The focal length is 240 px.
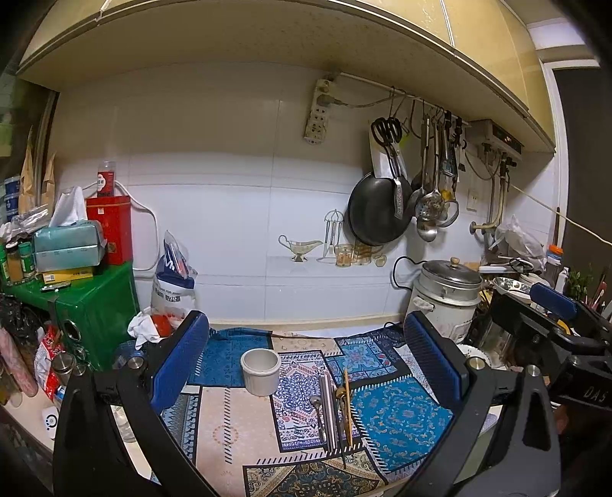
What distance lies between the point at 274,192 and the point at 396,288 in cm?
56.1

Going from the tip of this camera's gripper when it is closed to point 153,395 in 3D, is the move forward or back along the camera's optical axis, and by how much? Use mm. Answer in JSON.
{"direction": "back", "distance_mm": 76}

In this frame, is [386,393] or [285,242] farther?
[285,242]

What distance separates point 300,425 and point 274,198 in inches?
22.94

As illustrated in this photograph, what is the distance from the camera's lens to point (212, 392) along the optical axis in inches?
17.89

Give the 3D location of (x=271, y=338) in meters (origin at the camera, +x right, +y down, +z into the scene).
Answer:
(-0.112, 0.298, 0.716)

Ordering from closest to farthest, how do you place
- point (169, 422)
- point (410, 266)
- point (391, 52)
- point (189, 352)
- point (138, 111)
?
point (189, 352)
point (169, 422)
point (391, 52)
point (138, 111)
point (410, 266)

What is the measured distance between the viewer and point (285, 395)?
1.587 feet

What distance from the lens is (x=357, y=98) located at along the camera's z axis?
60.7cm

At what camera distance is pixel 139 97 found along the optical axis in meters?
0.46

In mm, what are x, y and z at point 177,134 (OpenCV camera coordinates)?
(-360, -314, 533)

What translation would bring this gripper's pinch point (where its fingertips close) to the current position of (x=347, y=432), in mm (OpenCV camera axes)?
(89, 362, 250)

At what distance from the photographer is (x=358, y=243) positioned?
29.31 inches

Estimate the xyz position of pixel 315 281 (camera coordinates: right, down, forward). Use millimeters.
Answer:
(30, 113, 744)

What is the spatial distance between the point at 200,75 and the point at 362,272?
32.01 inches

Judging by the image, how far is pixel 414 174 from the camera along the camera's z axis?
70.7 cm

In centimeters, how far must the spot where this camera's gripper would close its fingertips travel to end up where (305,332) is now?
66.7

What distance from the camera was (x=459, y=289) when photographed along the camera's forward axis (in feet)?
1.94

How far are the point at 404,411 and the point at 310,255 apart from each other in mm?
522

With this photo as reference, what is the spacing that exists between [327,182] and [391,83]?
388mm

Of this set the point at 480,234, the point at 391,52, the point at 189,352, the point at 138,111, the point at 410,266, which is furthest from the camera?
the point at 480,234

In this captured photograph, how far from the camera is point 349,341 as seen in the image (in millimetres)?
733

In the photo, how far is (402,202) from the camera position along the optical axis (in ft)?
2.05

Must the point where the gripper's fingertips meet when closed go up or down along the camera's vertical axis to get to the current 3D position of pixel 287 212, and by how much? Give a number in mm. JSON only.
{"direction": "up", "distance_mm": 131}

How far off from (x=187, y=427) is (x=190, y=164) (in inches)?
25.67

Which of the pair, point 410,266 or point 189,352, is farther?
point 410,266

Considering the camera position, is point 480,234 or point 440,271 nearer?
point 440,271
